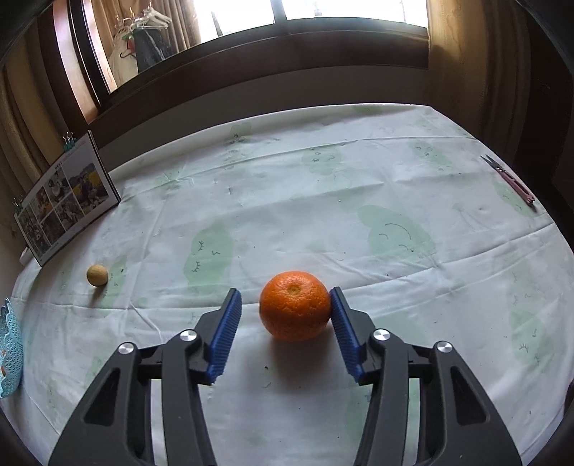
The round bright orange fruit lies at roughly 4 inches from the camera.
